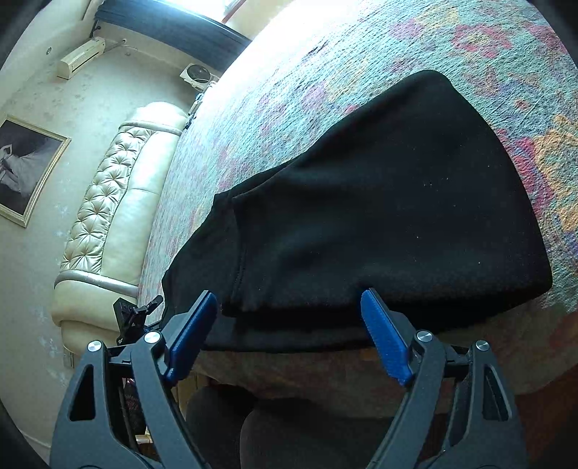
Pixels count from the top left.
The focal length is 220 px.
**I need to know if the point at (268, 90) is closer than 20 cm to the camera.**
no

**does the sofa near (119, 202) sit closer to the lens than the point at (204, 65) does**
yes

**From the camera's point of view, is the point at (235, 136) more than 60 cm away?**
no

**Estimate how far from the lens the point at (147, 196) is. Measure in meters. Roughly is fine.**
That's 1.16 m.

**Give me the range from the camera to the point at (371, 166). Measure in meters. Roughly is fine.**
0.15 m.

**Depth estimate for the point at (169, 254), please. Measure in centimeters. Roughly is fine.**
Looks like 65 cm.

